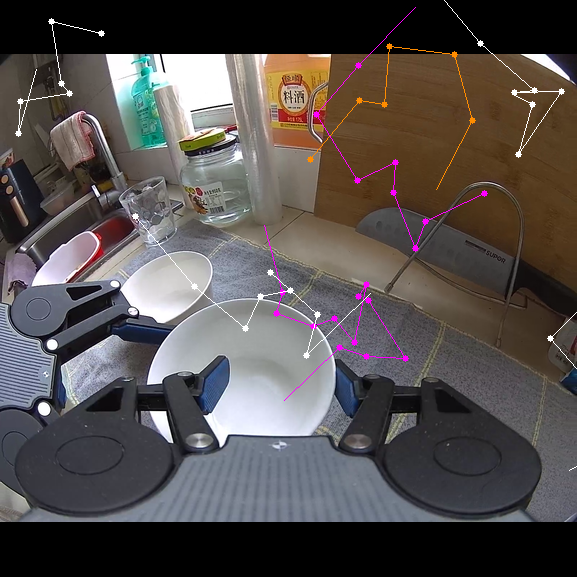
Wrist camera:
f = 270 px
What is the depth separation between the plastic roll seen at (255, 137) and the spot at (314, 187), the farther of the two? About 0.072m.
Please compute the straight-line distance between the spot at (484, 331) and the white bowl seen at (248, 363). About 0.246m.
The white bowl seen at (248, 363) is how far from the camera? About 0.170m.
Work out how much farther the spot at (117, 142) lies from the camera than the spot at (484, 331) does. About 0.412m.
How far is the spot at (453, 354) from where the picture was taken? About 0.217m.
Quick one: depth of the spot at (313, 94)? About 0.234m.
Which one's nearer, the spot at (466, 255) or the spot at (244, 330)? The spot at (244, 330).
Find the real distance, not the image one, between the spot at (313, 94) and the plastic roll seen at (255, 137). About 0.102m.
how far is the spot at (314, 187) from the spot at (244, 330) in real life About 0.291m.
